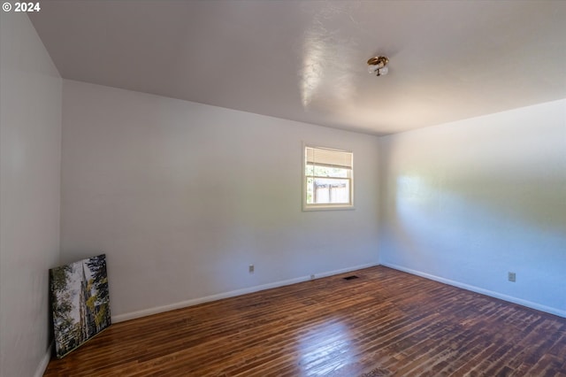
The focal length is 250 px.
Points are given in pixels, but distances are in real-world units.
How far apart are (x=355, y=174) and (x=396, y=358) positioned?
3.30 metres

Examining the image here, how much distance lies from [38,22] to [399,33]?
2.60 meters

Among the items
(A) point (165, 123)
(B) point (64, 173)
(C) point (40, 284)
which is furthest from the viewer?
(A) point (165, 123)

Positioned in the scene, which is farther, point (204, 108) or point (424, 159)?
point (424, 159)

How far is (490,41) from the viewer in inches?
76.5

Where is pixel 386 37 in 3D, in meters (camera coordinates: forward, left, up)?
(1.91, -0.80, 1.16)

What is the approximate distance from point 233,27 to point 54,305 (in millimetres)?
2841

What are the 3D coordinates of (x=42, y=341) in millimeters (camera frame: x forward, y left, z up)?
(2068, 2001, -1267)

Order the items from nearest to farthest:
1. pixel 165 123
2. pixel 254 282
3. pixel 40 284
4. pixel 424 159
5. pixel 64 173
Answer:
pixel 40 284, pixel 64 173, pixel 165 123, pixel 254 282, pixel 424 159

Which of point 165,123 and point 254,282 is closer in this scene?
point 165,123

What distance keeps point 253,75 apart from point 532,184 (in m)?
3.86

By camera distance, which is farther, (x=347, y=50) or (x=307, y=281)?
(x=307, y=281)

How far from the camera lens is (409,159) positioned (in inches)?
188

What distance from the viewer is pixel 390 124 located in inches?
171

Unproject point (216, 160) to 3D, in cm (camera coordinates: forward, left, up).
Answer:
(347, 93, 39)

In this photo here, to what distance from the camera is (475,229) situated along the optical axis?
3.85 m

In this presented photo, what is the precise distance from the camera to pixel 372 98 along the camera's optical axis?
314 cm

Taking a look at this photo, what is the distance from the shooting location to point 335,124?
439 cm

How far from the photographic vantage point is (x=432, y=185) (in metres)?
4.40

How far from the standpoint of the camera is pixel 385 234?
5211mm

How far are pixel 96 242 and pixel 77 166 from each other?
0.85 meters

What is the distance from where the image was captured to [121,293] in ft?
9.45

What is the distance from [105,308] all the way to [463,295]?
4729mm
